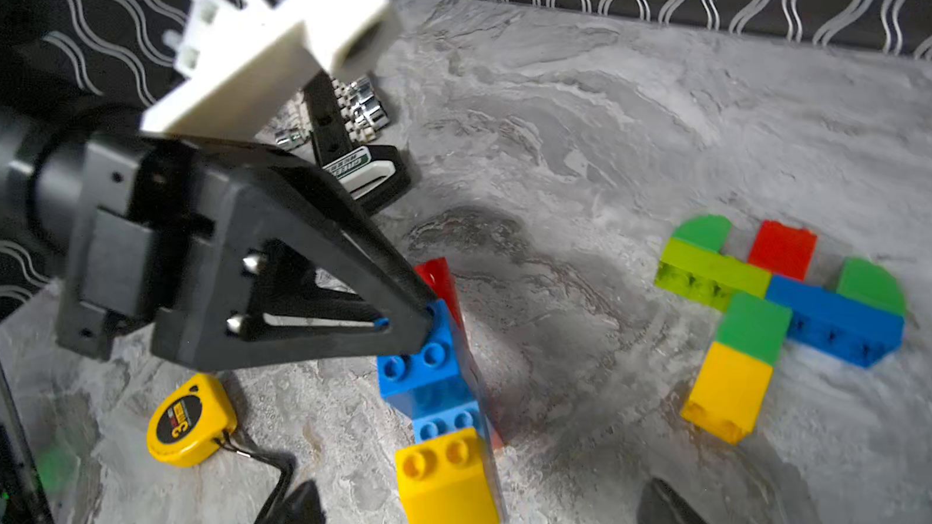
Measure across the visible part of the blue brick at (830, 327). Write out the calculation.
Actual size ≈ 3.3 cm
Opposite edges: (822, 350), (841, 296)
Apparent size = √((841 − 822)² + (350 − 296)²) = 57 px
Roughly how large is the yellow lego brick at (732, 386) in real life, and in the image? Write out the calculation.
Actual size ≈ 4.7 cm
Opposite edges: (711, 433), (746, 355)
Apparent size = √((746 − 711)² + (433 − 355)²) = 85 px
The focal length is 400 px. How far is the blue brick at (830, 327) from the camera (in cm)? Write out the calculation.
Distance from the camera = focal length × actual size ÷ apparent size = 400 × 3.3 ÷ 57 = 23.2 cm
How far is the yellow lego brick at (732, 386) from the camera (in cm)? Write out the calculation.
Distance from the camera = focal length × actual size ÷ apparent size = 400 × 4.7 ÷ 85 = 22.1 cm
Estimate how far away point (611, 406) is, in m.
0.26
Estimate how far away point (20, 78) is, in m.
0.14
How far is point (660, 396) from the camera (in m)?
0.26
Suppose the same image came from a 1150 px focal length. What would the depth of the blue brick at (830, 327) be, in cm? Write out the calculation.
Distance from the camera = focal length × actual size ÷ apparent size = 1150 × 3.3 ÷ 57 = 66.6 cm
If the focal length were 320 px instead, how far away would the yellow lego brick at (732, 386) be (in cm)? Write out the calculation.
Distance from the camera = focal length × actual size ÷ apparent size = 320 × 4.7 ÷ 85 = 17.7 cm
